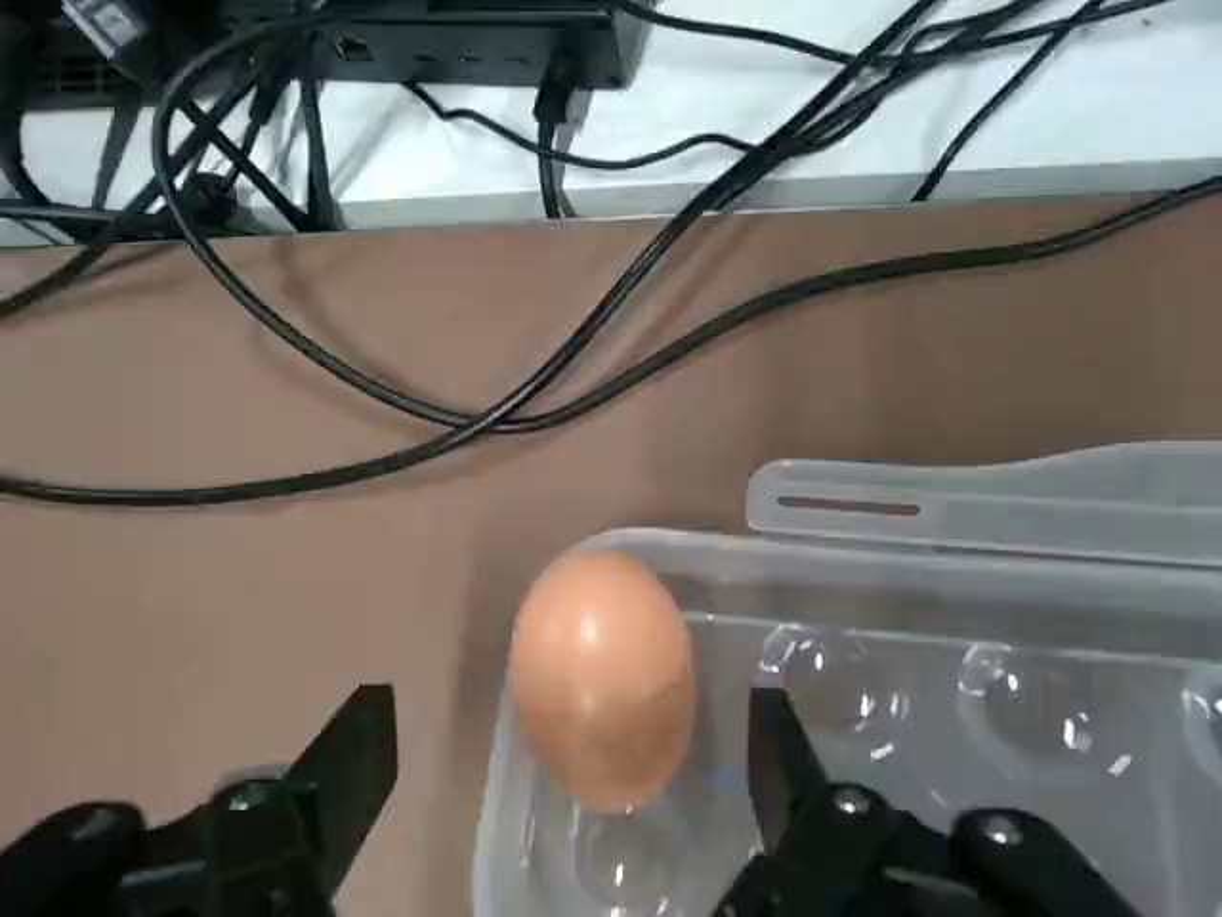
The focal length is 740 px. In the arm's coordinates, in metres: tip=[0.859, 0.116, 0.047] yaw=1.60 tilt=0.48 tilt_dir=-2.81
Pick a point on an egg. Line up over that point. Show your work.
Egg: at (600, 654)
Spot straight below the gripper: (579, 709)
Offset right in the picture ≈ 0.004 m
Offset up in the picture ≈ 0.012 m
Picture right, in the arm's axes = (cos(yaw), sin(yaw)) = (cos(1.60), sin(1.60)) = (-0.029, 1.000)
Picture up, in the arm's axes = (-sin(yaw), cos(yaw)) = (-1.000, -0.029)
Move = offset right · picture right + offset up · picture up = 0.004 · (-0.029, 1.000) + 0.012 · (-1.000, -0.029) = (-0.012, 0.004) m
Target = tip + move = (0.859, 0.116) + (-0.012, 0.004) = (0.847, 0.120) m
Length of the move = √((-0.012)² + 0.004²) = 0.013 m
Lined up before moving (within 0.02 m)? 0.013 < 0.02, so yes
